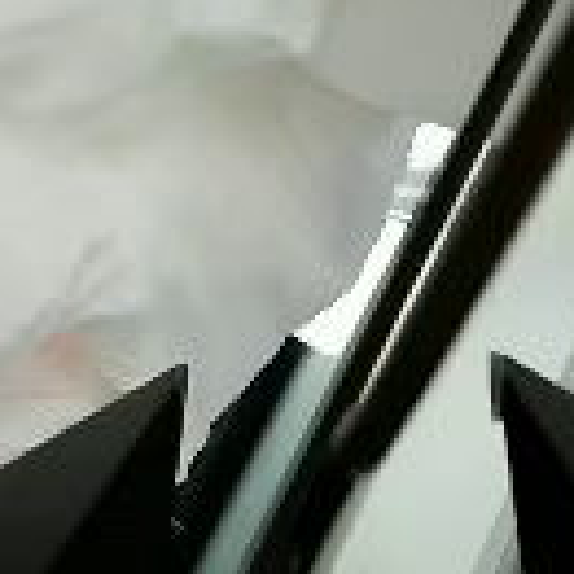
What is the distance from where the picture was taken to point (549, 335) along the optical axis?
1.326 ft

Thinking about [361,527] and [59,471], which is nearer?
[59,471]

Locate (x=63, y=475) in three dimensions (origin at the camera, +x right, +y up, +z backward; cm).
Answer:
(-1.9, -1.6, -9.0)

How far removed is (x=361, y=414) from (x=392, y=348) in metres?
0.03

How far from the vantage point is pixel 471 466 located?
396mm

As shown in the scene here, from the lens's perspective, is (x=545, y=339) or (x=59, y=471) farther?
(x=545, y=339)

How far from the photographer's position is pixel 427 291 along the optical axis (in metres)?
0.37

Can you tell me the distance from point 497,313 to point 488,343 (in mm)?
12

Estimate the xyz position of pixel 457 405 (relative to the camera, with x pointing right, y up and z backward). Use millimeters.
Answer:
(63, -44, -389)

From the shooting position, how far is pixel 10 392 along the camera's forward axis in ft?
0.95

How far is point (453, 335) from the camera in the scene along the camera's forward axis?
383mm

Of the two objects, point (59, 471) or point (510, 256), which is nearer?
point (59, 471)

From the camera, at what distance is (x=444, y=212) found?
0.37 meters

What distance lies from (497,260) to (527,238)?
0.02 meters

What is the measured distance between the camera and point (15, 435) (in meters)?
0.30

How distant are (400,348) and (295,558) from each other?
8.1 cm

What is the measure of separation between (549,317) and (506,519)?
79 millimetres

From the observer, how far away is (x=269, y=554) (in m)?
0.36

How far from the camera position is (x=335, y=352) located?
35.9cm

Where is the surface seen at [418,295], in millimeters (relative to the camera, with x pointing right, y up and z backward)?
(47, -3, -373)

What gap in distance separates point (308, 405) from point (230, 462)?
3.3 cm
